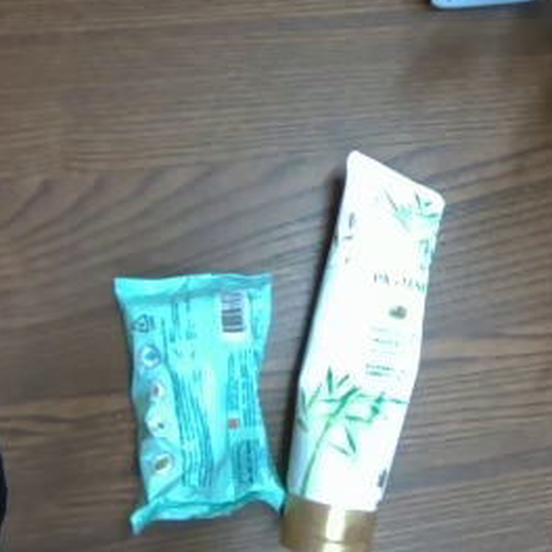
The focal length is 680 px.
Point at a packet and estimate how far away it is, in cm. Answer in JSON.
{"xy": [199, 314], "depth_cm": 36.8}
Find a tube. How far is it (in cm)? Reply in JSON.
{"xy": [360, 360], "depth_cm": 36.1}
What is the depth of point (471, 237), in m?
0.42
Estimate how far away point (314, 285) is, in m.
0.40
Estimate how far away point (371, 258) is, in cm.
37.1
